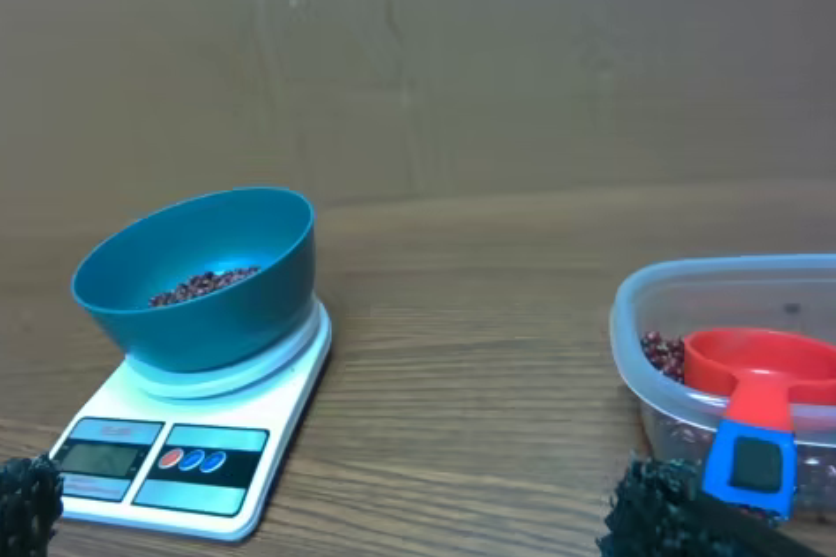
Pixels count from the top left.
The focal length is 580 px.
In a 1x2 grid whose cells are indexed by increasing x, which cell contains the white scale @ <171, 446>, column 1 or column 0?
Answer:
column 0
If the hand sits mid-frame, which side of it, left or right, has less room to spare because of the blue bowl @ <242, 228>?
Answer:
left
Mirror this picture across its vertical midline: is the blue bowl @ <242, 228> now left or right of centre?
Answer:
right
